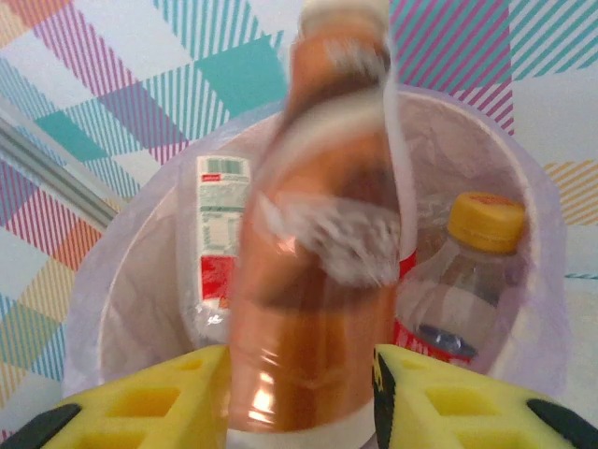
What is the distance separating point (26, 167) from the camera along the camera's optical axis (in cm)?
61.2

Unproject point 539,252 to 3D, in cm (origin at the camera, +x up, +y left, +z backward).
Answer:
(-1.0, -9.5, -14.0)

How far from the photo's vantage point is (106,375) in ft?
0.67

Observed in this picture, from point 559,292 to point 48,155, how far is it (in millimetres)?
724

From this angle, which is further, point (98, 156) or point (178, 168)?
point (98, 156)

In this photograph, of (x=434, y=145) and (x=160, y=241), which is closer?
(x=434, y=145)

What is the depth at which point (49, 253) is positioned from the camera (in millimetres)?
649

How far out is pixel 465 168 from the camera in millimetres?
218

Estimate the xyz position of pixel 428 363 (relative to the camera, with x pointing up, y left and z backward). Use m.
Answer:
(-0.029, -0.029, -0.078)

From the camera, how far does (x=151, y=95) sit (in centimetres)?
41.4

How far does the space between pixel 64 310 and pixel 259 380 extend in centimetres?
70.5

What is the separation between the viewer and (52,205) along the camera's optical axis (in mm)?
654

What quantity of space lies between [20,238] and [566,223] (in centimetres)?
77.4

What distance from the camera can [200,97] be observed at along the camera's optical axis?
39.1 centimetres

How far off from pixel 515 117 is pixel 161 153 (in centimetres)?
41.7

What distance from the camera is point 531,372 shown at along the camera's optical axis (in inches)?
4.71

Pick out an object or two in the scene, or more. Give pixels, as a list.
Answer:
- orange bottle (318, 262)

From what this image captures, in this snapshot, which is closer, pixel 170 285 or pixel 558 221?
pixel 558 221
